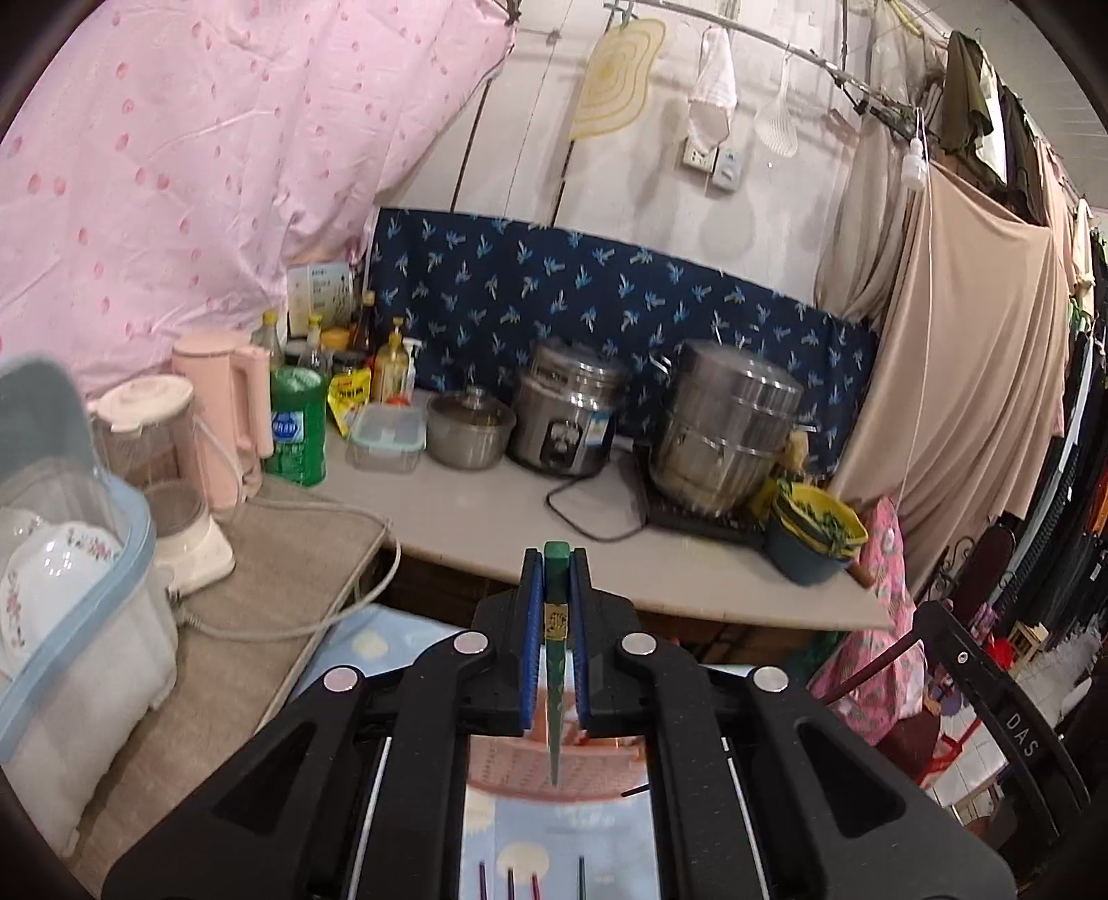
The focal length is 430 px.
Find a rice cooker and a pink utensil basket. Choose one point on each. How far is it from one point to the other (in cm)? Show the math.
Rice cooker: at (565, 423), depth ≈ 84.7 cm
Pink utensil basket: at (539, 772), depth ≈ 30.1 cm
Offset in the image plane ≈ 34.3 cm
Depth offset = 84.7 − 30.1 = 54.6 cm
Straight-line distance = √(offset in the image plane² + depth offset²) = √(34.3² + 54.6²) = 64.5 cm
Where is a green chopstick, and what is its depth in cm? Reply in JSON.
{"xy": [555, 665], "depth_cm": 11.7}
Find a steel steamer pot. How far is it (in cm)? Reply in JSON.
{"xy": [728, 430], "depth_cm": 74.2}
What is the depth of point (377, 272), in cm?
101.8
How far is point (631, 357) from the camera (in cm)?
107.1
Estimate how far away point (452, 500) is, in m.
0.744
